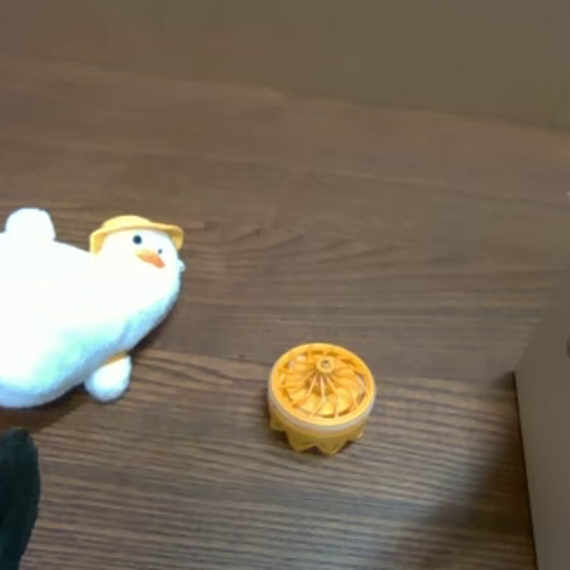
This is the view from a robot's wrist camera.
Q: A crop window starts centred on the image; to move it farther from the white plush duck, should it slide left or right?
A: Right.
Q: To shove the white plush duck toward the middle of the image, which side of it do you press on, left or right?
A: Left.
